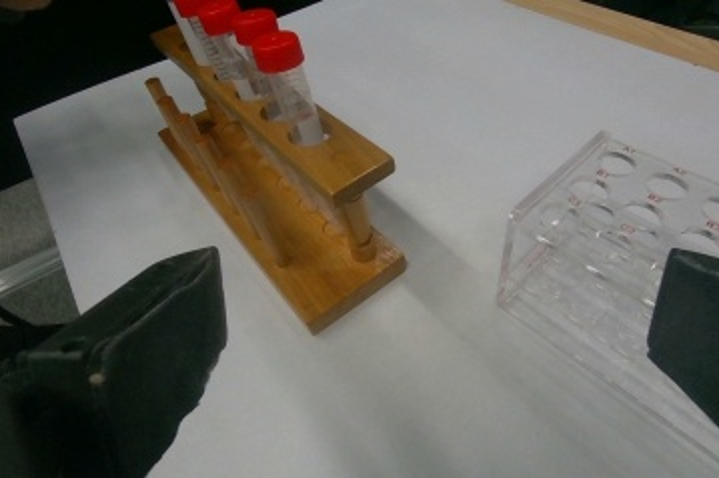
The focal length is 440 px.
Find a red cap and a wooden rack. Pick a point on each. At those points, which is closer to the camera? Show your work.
Red cap: at (275, 47), depth ≈ 18.0 cm
Wooden rack: at (285, 189), depth ≈ 29.8 cm
Compare the depths: 18.0 < 29.8
Closer to the camera: red cap
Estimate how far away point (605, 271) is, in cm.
16.9
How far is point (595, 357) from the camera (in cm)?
21.6
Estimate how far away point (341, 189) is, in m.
0.19
